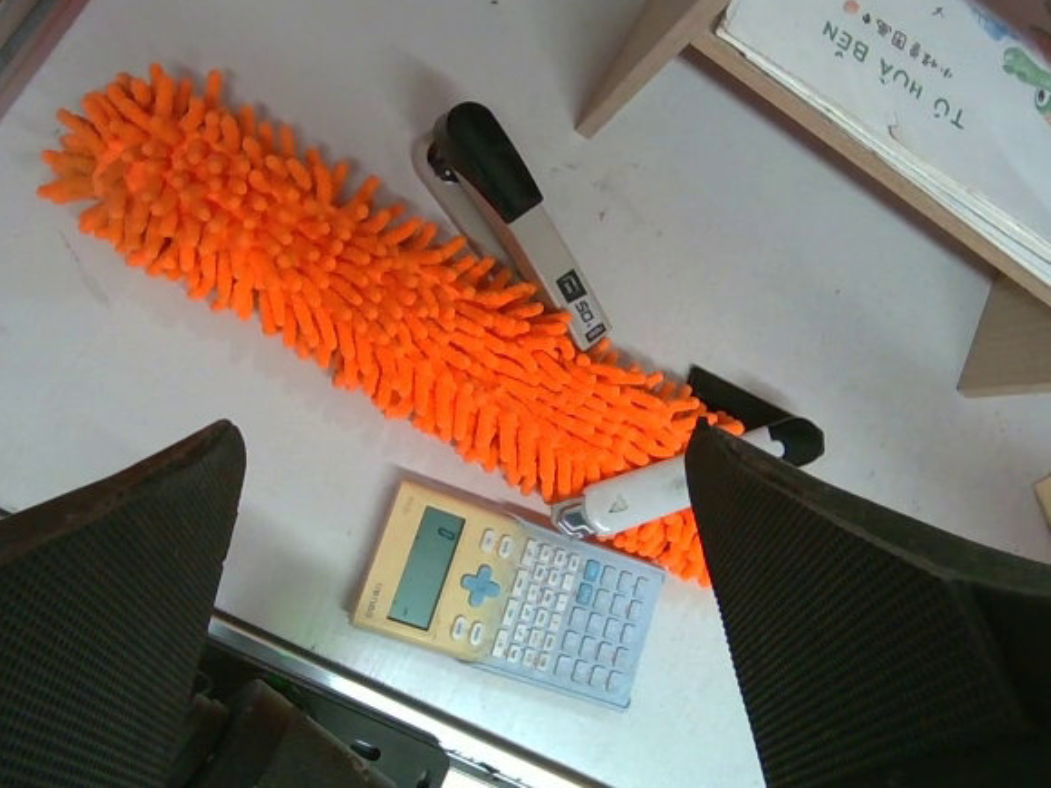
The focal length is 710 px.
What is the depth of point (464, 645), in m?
0.366
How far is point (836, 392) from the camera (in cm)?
46.3
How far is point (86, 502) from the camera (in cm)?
9.8
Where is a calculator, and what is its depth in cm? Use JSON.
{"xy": [484, 587], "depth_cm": 37.1}
